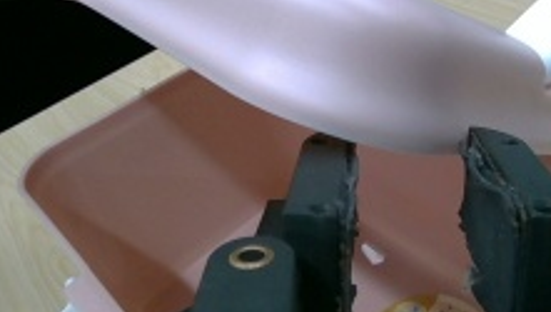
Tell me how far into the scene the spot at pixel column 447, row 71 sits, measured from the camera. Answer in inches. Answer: Roughly 3.5 in.
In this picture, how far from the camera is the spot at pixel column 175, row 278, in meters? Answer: Roughly 0.360 m.
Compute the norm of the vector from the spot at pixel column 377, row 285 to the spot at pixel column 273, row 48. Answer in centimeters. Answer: Roughly 25.9 cm.
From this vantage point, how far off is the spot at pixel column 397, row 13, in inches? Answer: Roughly 3.3 in.
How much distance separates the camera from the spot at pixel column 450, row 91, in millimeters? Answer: Roughly 91 mm.
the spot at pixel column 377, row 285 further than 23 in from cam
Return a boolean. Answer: False
